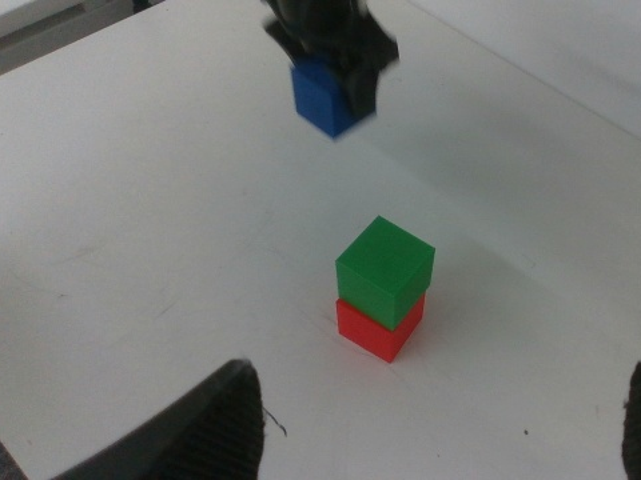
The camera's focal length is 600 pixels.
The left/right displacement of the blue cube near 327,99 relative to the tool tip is 7.3 cm to the left.
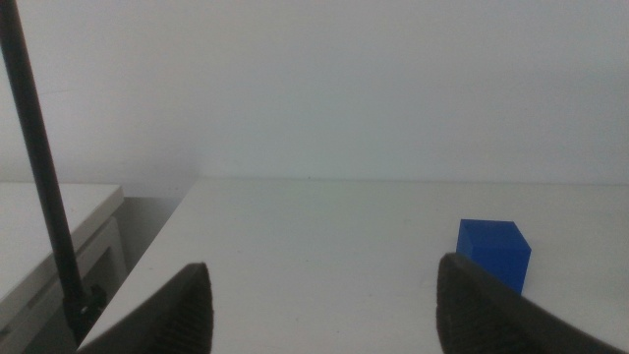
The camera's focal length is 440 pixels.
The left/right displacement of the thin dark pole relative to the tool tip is 27.2 cm to the left.
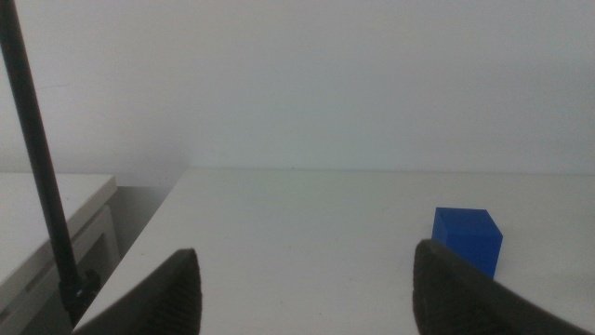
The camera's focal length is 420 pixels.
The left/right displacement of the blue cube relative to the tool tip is 15.4 cm to the right.
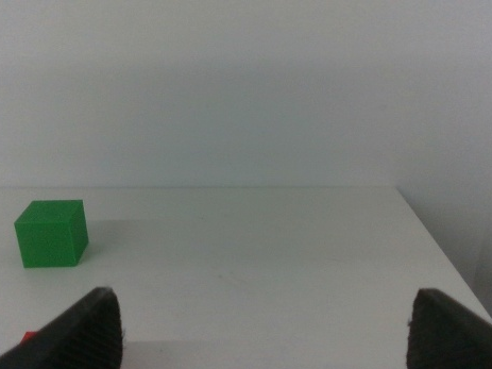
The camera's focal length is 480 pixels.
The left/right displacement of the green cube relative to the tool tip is 19.0 cm to the left.
